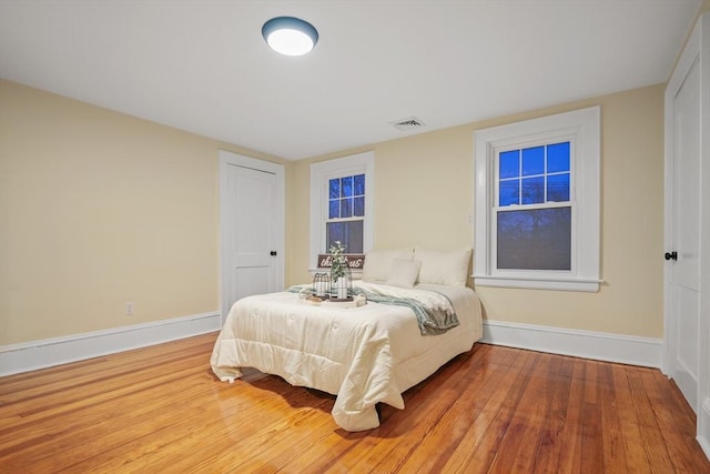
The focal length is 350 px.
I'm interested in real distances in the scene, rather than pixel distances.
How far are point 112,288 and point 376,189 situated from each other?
314cm

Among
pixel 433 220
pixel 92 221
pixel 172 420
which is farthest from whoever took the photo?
pixel 433 220

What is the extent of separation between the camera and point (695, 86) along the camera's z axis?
218 cm

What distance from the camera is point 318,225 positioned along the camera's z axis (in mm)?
5207

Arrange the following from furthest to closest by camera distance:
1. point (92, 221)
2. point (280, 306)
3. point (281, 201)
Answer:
point (281, 201), point (92, 221), point (280, 306)

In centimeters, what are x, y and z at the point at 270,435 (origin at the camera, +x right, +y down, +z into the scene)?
(-45, 106, 185)

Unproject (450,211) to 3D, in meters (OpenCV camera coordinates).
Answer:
(1.10, -0.29, 3.96)

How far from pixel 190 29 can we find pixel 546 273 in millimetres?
3614

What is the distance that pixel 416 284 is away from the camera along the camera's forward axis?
12.2 feet

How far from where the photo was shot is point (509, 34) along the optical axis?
227cm

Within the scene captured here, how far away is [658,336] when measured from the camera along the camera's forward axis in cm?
288

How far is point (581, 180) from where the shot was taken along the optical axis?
3242mm

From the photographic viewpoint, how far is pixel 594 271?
124 inches

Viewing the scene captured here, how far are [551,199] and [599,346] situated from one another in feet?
4.67

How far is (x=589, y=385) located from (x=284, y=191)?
14.3 ft

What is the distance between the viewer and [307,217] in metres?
5.32

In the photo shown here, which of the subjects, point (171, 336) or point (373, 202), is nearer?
point (171, 336)

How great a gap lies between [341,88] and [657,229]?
294cm

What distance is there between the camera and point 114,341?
3.42 metres

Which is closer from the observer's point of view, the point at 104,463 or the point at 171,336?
the point at 104,463

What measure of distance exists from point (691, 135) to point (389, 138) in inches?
111

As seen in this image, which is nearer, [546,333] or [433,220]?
[546,333]

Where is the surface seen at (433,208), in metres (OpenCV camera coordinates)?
(0.93, -0.34, 4.09)
